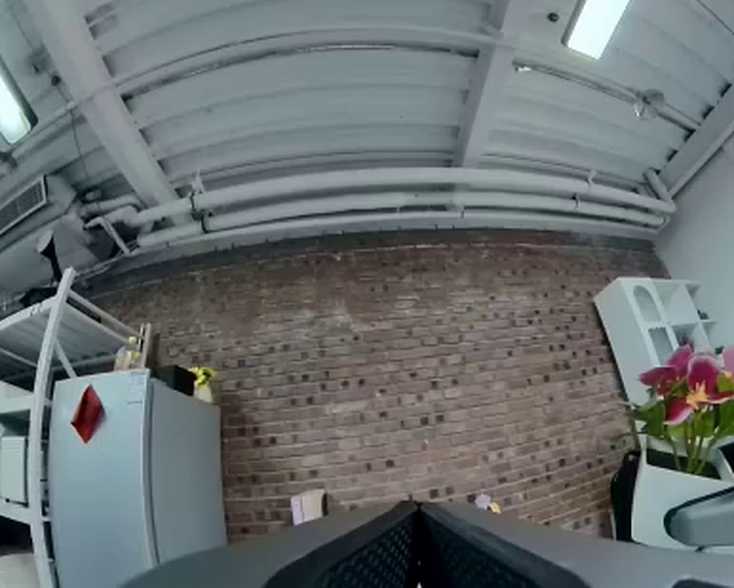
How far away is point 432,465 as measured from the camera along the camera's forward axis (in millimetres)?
1173

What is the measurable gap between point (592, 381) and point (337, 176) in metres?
1.91

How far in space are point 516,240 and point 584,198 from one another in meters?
0.64

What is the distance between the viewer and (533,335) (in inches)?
59.85

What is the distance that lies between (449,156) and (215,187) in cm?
162.5

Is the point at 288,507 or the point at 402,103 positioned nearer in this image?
the point at 288,507

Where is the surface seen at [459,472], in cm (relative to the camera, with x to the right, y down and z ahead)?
(42.1, 85.2, 114.0)

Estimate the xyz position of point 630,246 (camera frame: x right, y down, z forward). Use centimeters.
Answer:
(233.5, -57.2, 198.2)

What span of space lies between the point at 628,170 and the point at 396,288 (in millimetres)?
2373

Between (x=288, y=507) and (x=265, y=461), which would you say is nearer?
(x=288, y=507)

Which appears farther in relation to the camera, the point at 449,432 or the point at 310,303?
the point at 310,303

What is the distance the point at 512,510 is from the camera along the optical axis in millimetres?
1005

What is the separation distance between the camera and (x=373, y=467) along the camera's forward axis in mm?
1191

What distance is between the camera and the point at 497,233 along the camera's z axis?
1985 millimetres

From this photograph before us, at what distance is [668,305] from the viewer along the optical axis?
4.423 feet

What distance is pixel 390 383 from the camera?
4.631ft

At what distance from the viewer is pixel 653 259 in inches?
75.05
